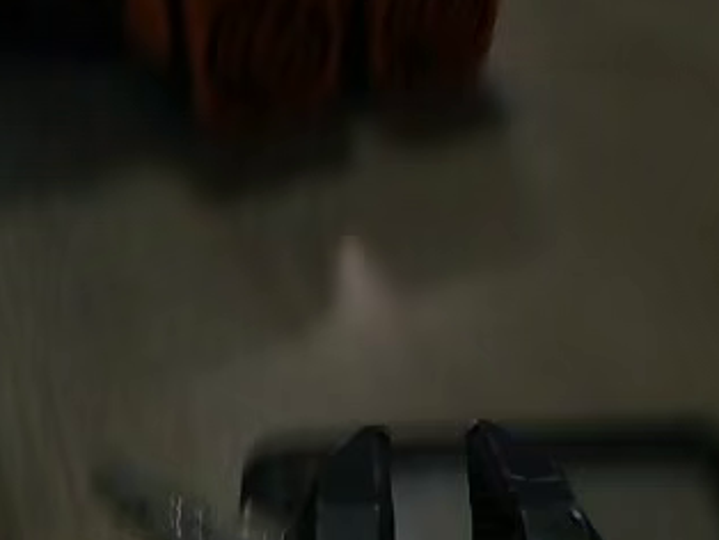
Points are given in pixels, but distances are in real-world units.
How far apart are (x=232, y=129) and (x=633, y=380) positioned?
0.573 ft

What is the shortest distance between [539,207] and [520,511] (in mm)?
223

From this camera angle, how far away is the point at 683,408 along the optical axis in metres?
0.219

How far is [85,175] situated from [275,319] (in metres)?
0.110

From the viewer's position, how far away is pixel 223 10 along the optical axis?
0.306m

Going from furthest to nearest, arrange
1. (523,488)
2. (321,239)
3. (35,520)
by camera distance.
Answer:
1. (321,239)
2. (35,520)
3. (523,488)

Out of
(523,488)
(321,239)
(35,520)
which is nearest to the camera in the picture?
(523,488)

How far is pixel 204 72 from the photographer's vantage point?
12.34 inches

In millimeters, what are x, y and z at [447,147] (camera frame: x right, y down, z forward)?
(32, -43, 334)

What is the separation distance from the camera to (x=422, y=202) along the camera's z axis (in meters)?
0.302

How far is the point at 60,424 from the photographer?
0.217 meters

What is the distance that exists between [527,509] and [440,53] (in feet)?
0.958

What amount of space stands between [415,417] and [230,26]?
15.9 cm

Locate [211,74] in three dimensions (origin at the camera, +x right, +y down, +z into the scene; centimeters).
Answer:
(-5.0, -6.6, 31.7)

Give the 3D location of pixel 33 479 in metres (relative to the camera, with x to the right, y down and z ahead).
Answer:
(-0.073, 0.047, 0.203)

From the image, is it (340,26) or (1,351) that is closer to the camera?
(1,351)

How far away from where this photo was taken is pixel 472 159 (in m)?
0.326

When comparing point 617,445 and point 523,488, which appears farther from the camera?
point 617,445

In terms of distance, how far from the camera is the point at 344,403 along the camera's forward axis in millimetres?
218

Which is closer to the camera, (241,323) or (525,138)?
(241,323)

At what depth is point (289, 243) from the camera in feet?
0.924

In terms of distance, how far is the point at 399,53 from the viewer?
0.350m

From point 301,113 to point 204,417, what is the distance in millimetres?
156
